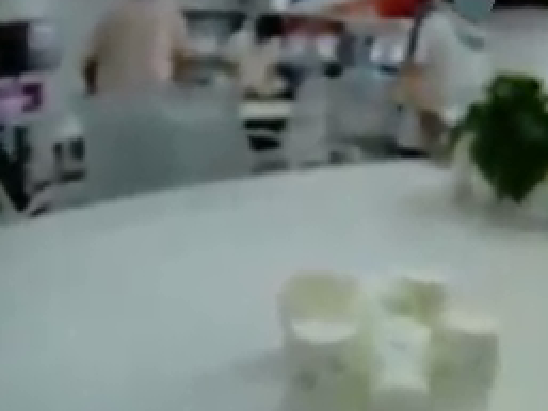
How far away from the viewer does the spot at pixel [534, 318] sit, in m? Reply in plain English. The spot at pixel [534, 318] is at a depth of 0.485 m.
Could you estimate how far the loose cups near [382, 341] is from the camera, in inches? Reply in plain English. The distance between the lens and the loose cups near [382, 341] is 14.6 in.
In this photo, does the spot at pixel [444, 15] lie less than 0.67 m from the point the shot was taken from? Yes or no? No.
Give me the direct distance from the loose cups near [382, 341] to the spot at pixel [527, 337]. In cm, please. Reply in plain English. The straight-line distance between the loose cups near [382, 341] and the spot at pixel [527, 337] is 21.3 cm.
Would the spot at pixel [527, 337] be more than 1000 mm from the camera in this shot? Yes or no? No.
